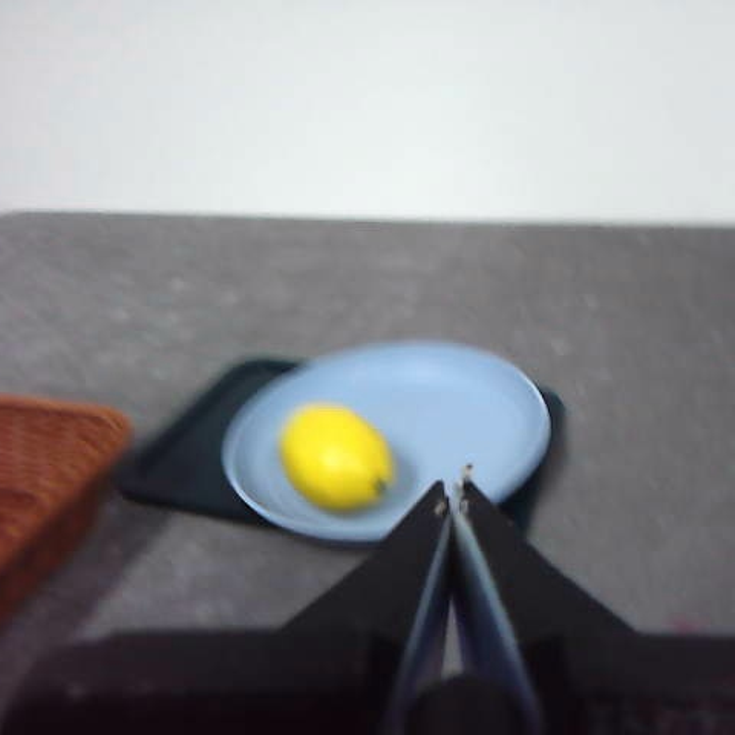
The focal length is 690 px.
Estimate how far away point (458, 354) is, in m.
0.505
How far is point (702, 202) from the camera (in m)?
0.740
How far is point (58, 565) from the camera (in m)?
0.392
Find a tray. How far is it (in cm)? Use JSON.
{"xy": [182, 452], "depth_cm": 47.3}
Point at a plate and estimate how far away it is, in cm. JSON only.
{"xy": [457, 403], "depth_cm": 47.9}
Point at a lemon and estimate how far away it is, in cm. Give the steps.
Location: (334, 455)
Opposite edges: (288, 420), (381, 497)
Span in pixels = √((381 − 288)² + (497 − 420)²) = 121 px
Real span ≈ 7.0 cm
Distance from the camera = focal length × real span / span in pixels = 690 × 7.0 / 121 = 39.9 cm
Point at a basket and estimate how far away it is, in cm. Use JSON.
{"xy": [20, 475], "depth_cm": 44.5}
